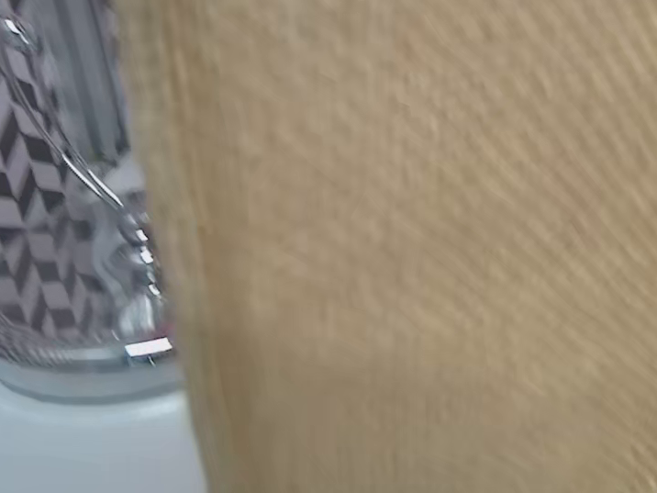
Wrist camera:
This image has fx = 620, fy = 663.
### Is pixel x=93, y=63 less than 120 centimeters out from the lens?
Yes.

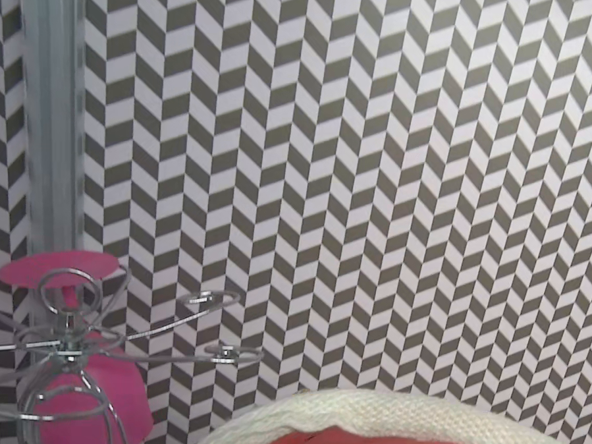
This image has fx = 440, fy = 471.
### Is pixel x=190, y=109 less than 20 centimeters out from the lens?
No.

